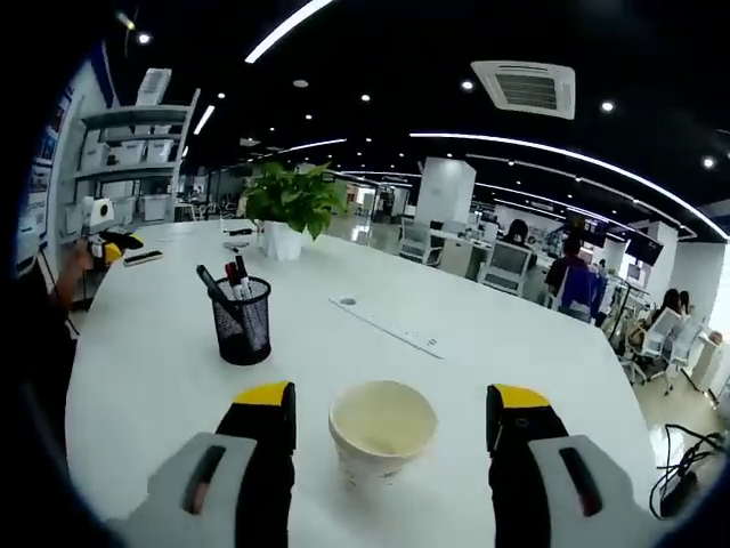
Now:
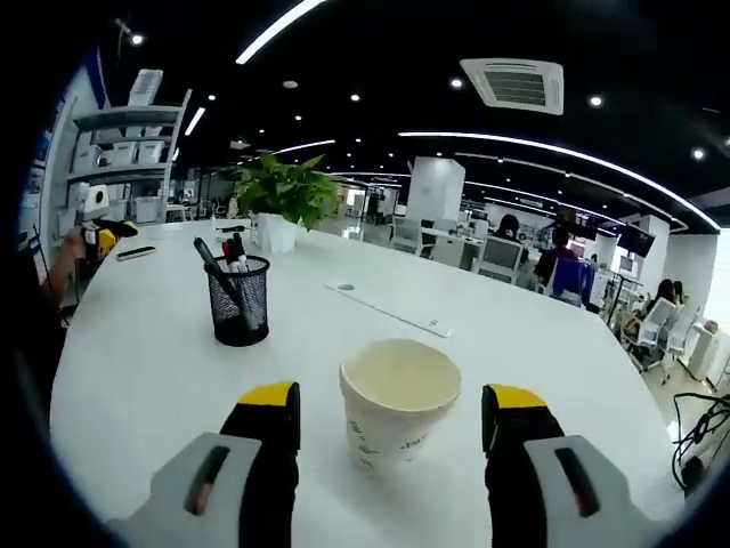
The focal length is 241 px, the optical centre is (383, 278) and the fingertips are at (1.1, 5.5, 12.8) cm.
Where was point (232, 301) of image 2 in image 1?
[235, 321]
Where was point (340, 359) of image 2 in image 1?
[333, 394]
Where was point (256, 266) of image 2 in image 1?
[258, 290]
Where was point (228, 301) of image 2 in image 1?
[232, 320]
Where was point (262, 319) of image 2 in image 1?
[265, 339]
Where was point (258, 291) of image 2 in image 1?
[260, 313]
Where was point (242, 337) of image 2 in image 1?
[246, 356]
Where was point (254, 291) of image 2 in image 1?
[257, 312]
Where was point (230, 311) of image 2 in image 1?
[235, 328]
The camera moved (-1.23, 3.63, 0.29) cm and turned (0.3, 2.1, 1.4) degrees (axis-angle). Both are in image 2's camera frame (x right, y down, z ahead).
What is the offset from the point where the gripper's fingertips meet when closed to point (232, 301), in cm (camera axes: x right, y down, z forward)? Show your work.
Match in image 1: (235, 321)
Lens distortion: too large to triangulate
Depth ≈ 23.7 cm
Right of the camera ≈ -17.5 cm
Down from the camera ≈ 2.7 cm
From the fingertips = (right, down, depth) - fingertips = (-17.5, 2.7, 23.7) - (1.1, 5.5, 12.8) = (-18.6, -2.8, 10.9) cm
Is that point where the fingertips would close? no
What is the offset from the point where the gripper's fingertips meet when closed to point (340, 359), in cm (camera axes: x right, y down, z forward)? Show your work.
Match in image 1: (333, 394)
Lens distortion: too large to triangulate
Depth ≈ 27.9 cm
Right of the camera ≈ -5.3 cm
Down from the camera ≈ 9.8 cm
From the fingertips = (right, down, depth) - fingertips = (-5.3, 9.8, 27.9) - (1.1, 5.5, 12.8) = (-6.4, 4.3, 15.1) cm
Is that point where the fingertips would close? no
